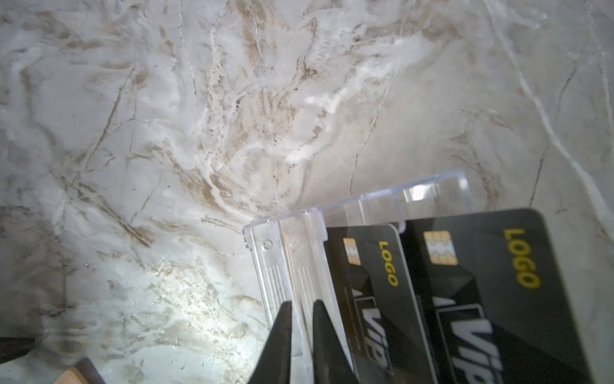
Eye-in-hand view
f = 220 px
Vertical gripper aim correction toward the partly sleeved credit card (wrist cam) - up
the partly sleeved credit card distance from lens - 7 centimeters
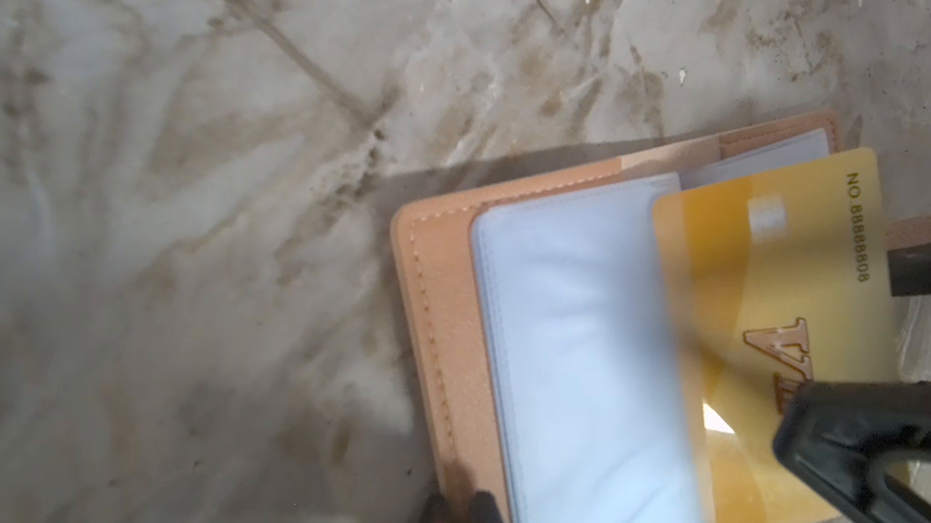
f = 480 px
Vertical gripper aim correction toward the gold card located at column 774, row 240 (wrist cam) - up
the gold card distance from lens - 11 centimeters
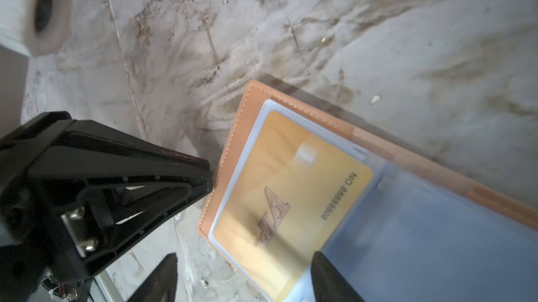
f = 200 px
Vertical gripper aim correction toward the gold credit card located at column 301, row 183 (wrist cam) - up
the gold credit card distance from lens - 10 centimeters
